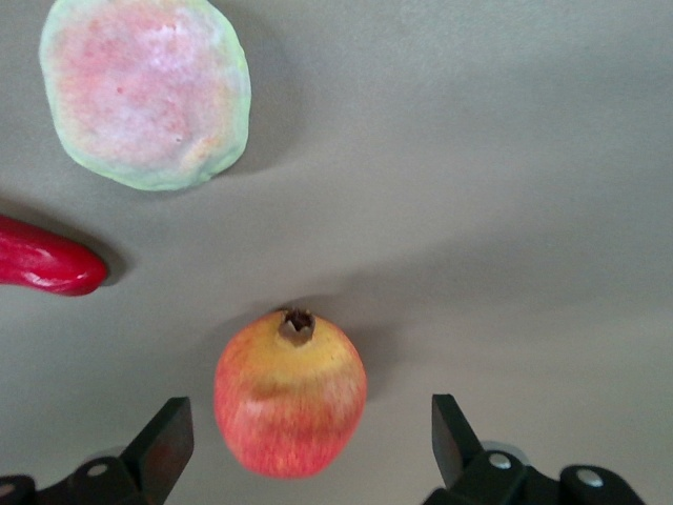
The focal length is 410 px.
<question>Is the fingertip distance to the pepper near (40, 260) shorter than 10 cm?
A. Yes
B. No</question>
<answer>B</answer>
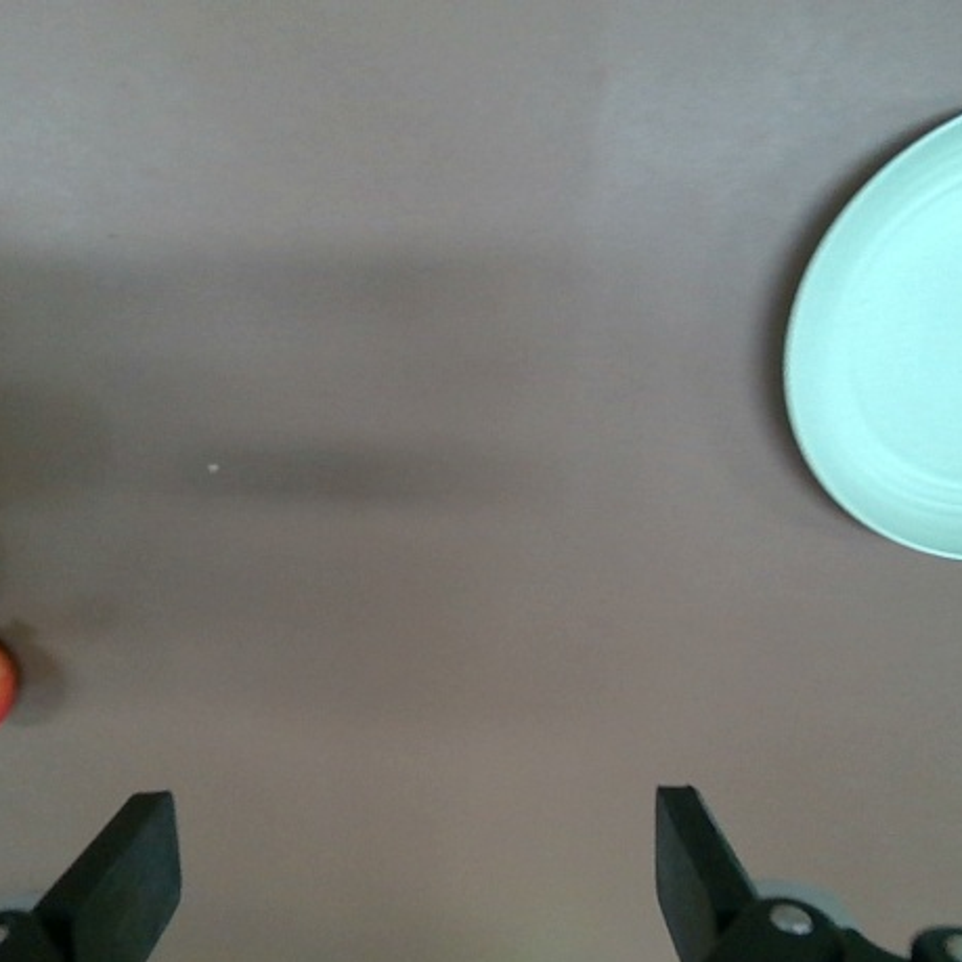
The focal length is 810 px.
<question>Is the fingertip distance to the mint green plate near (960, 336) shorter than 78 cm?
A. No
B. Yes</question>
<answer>B</answer>
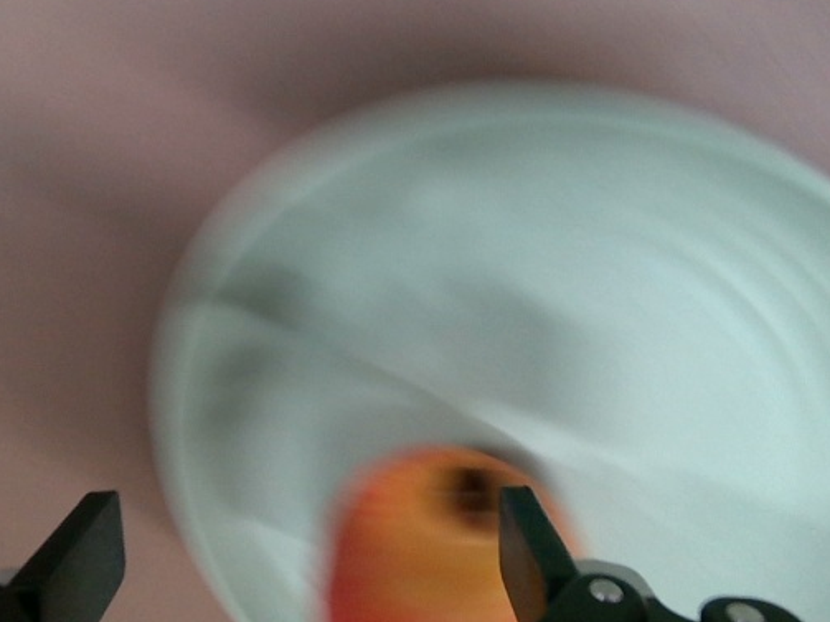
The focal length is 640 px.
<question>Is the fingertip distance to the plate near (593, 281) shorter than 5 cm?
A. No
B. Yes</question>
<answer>A</answer>
